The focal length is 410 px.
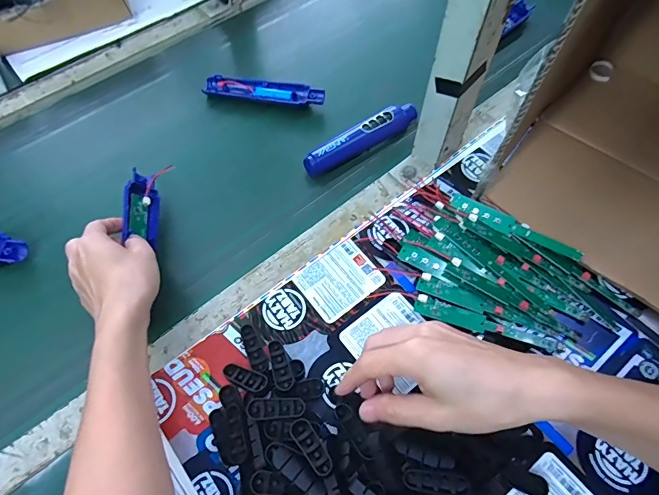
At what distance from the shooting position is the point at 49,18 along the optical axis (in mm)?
594

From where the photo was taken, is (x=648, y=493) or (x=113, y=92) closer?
(x=648, y=493)

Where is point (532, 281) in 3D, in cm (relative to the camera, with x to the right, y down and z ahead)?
(20.8, 3.5, 42.3)

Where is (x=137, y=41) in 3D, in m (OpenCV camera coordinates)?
(-0.301, -0.322, 0.654)

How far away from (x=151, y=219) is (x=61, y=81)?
0.310 m

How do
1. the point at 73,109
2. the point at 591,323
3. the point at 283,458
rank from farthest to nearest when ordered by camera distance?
the point at 73,109
the point at 591,323
the point at 283,458

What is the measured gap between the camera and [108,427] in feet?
0.876

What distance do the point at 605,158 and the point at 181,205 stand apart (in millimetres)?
553

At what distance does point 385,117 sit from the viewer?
54.3cm

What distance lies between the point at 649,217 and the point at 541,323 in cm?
22.9

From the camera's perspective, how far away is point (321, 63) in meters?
0.769

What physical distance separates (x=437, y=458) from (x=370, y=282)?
175 mm

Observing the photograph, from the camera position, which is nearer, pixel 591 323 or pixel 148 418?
pixel 148 418

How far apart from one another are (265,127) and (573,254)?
1.384 ft

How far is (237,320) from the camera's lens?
414 millimetres

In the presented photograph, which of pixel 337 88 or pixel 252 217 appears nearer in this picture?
pixel 252 217

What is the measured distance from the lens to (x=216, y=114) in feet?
1.964

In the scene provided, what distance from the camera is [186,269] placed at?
564mm

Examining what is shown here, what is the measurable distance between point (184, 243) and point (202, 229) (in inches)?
1.23

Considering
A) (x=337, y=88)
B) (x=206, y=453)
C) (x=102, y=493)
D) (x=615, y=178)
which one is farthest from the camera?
(x=337, y=88)

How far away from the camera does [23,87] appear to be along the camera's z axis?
1.980 ft

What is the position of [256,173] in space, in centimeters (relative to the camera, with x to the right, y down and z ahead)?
(-10.5, -10.7, 60.3)

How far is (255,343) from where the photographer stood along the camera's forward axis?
15.79 inches
